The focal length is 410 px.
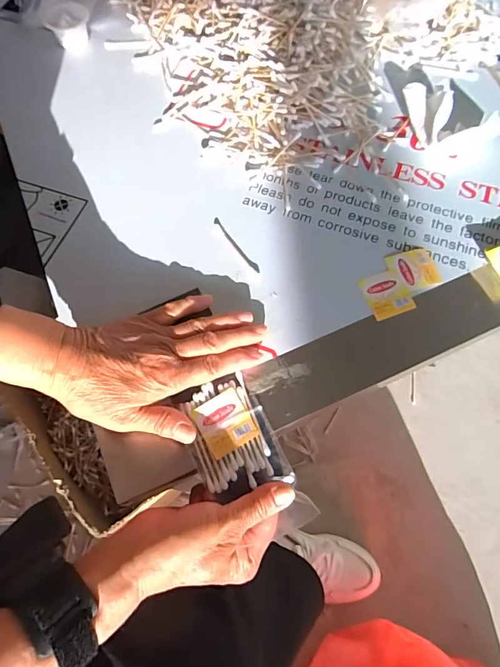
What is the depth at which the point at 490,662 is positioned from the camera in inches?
25.06

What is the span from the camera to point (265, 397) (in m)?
0.342

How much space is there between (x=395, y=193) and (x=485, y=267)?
11.4cm

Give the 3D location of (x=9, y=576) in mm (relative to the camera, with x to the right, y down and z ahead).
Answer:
(-146, 147, 250)

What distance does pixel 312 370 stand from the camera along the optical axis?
350 mm

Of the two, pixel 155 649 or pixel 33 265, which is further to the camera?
pixel 33 265

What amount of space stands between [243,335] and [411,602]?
0.611 m

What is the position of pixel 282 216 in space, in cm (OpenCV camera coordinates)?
(3.3, -11.7, 41.3)

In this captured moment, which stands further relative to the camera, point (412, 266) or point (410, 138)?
point (410, 138)

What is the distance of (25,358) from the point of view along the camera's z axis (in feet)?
0.921

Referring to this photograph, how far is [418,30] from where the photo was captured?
49.2 cm

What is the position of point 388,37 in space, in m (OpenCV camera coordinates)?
(0.167, -0.357, 0.498)

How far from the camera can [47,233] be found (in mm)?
403

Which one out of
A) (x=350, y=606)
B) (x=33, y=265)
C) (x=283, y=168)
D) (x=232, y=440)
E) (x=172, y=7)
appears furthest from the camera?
(x=350, y=606)

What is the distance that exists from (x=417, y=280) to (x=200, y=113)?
0.979 feet

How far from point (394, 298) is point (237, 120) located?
25.5 cm

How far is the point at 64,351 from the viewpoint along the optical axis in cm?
29.5

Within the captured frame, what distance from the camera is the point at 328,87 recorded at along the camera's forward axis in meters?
0.427

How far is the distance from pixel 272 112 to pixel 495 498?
733 mm

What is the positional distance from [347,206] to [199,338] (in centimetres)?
20.9

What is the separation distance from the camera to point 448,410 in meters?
0.798

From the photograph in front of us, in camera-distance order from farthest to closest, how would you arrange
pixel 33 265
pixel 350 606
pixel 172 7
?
1. pixel 350 606
2. pixel 33 265
3. pixel 172 7

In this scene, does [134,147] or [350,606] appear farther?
[350,606]
